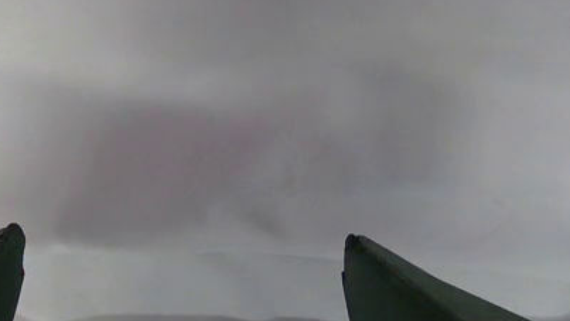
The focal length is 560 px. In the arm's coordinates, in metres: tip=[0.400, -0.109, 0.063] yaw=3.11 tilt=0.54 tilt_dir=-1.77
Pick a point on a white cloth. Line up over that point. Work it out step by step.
White cloth: pixel (185, 126)
Where the gripper would land: (175, 179)
Gap right in the picture ~ 0.004 m
Gap up in the picture ~ 0.019 m
Picture right, in the arm's axes = (cos(yaw), sin(yaw)) = (cos(3.11), sin(3.11)) = (-1.000, 0.032)
Picture up, in the arm's axes = (-sin(yaw), cos(yaw)) = (-0.032, -1.000)
Move = gap right * picture right + gap up * picture up = 0.004 * (-1.000, 0.032) + 0.019 * (-0.032, -1.000) = (-0.005, -0.019) m
New position = tip + move = (0.400, -0.109) + (-0.005, -0.019) = (0.395, -0.128) m
Length of the move = sqrt((-0.005)**2 + (-0.019)**2) = 0.01965 m
Lined up to begin with (within 0.02 m)? 0.01965 < 0.02, so yes
